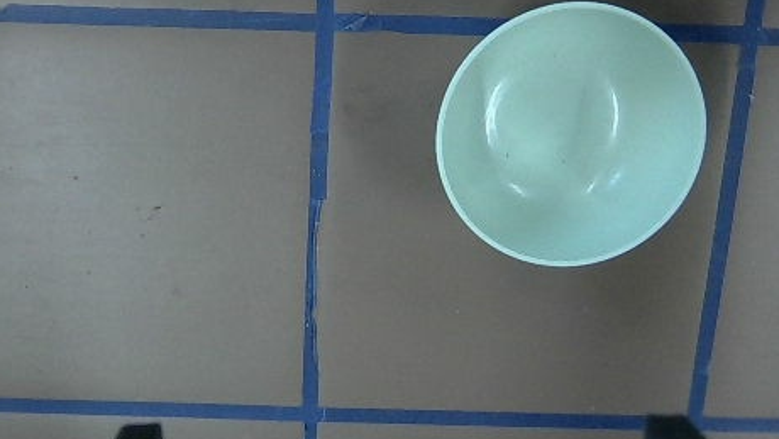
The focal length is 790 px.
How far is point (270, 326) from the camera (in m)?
0.477
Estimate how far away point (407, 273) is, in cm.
47.0
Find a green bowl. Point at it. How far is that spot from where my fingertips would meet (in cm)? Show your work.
Where the fingertips would meet: at (398, 436), depth ≈ 16.0 cm
Green bowl: at (571, 133), depth ≈ 44.7 cm
Forward = object depth - fingertip depth = 44.7 - 16.0 = 28.7 cm
Right of the fingertips ≈ 11.9 cm
Down from the fingertips ≈ -6.9 cm
Distance = sqrt(forward^2 + right^2 + down^2) = sqrt(28.7^2 + 11.9^2 + (-6.9)^2) = 31.8 cm
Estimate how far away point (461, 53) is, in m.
0.442
